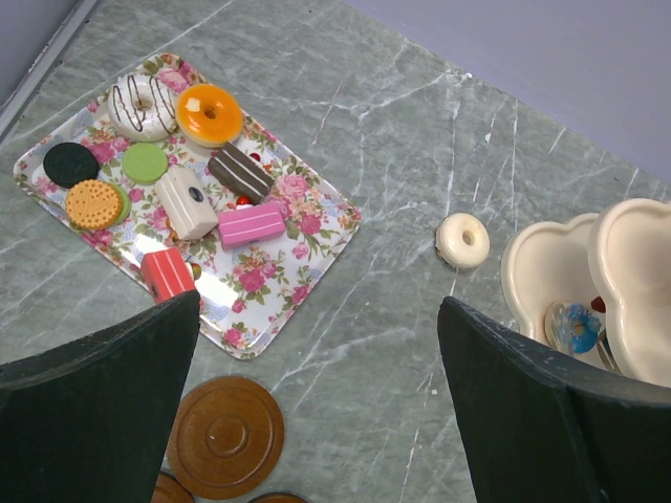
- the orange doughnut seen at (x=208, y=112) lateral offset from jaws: left by 5 inches
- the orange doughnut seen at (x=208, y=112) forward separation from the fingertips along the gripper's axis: 12 inches
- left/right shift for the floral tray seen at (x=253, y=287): left by 3 inches
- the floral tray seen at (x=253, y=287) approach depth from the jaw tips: 7 inches
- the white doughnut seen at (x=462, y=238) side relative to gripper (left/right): right
